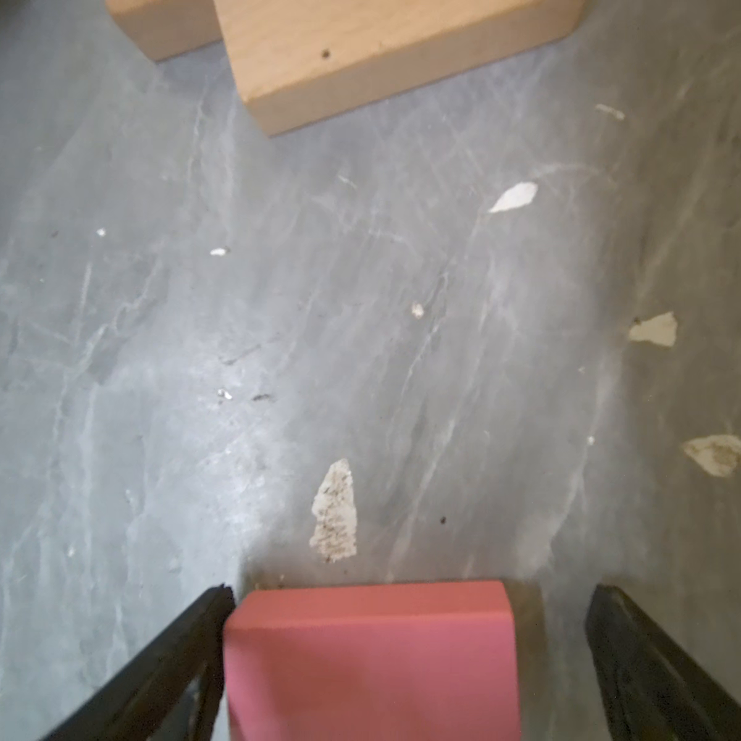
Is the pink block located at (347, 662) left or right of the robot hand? Left
